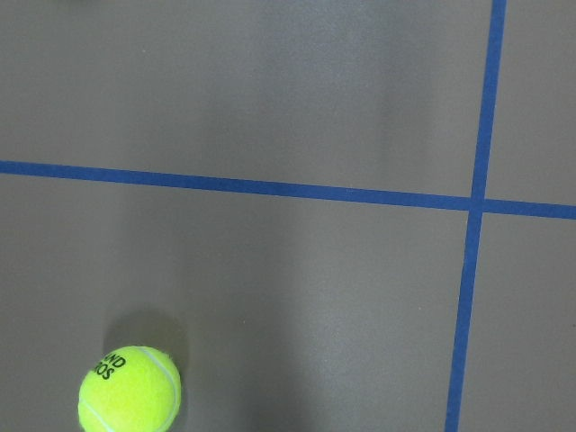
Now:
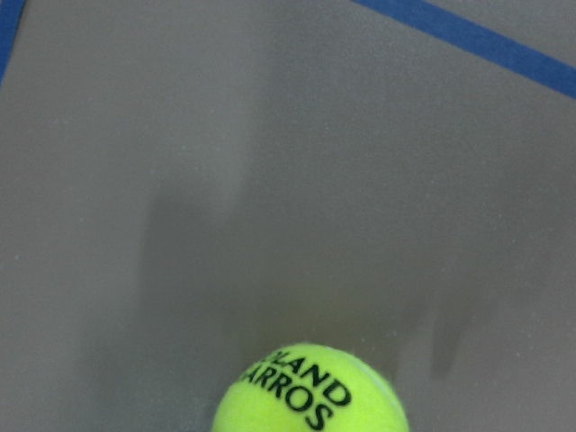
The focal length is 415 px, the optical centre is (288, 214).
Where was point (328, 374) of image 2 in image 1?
[118, 356]
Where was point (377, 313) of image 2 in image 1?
[169, 322]
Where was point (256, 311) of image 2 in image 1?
[111, 339]
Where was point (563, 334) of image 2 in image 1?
[265, 303]
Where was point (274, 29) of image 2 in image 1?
[73, 203]
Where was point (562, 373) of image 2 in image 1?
[274, 324]
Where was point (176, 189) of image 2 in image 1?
[54, 291]
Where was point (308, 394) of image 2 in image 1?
[106, 366]
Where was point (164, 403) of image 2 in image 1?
hidden
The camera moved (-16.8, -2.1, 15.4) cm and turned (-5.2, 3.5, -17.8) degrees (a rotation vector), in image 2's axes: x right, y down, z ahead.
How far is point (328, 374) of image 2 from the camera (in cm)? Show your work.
Match in image 1: (118, 356)
Lens distortion: small
Corrected for the turn = (118, 356) rotated by (5.2, -3.5, 17.8) degrees = (62, 257)
Shift in x = 62 - 328 = -266 px
Pixels from centre = 62 - 288 = -226 px
Depth = (focal length * move right - pixels from centre * move ahead) / shift = (415 * (-16.8) - (-226) * 15.4) / (-266) = (-6972 - (-3480.4)) / (-266) = -3491.6 / (-266) = 13.1 cm
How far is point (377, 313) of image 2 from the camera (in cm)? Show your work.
Match in image 1: (169, 322)
Lens distortion: small
Corrected for the turn = (169, 322) rotated by (5.2, -3.5, 17.8) degrees = (122, 240)
Shift in x = 122 - 377 = -255 px
Pixels from centre = 122 - 288 = -166 px
Depth = (focal length * move right - pixels from centre * move ahead) / shift = (415 * (-16.8) - (-166) * 15.4) / (-255) = (-6972 - (-2556.4)) / (-255) = -4415.6 / (-255) = 17.3 cm
